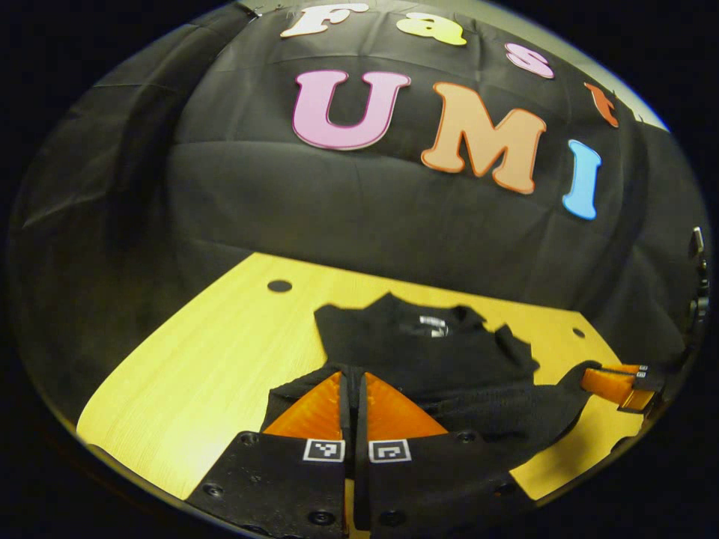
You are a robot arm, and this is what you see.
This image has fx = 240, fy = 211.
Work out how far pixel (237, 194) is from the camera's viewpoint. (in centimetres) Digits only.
54.6
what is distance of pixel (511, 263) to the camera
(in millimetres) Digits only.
558
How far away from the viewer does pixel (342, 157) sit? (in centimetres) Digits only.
49.6
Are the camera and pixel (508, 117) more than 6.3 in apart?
Yes.
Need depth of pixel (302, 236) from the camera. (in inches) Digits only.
22.9
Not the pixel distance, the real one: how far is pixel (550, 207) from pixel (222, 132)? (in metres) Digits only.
0.957
